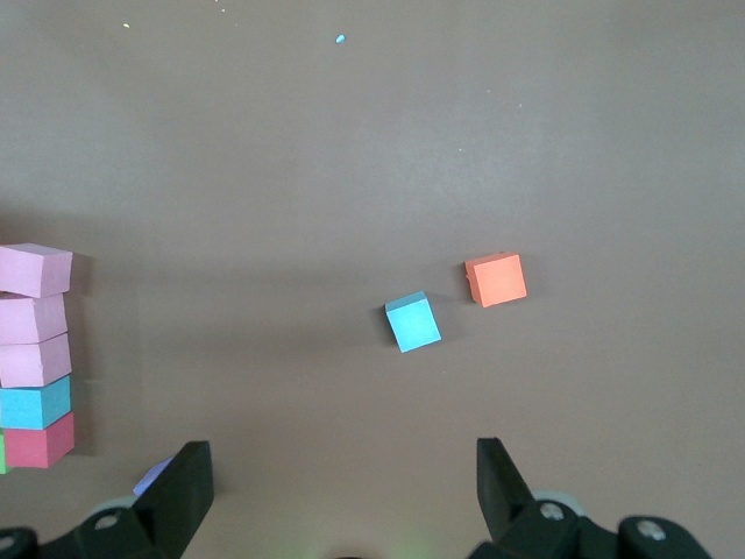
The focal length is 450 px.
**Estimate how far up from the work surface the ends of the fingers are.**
49.9 centimetres

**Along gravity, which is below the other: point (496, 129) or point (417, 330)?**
point (496, 129)

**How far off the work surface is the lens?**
65.1 centimetres

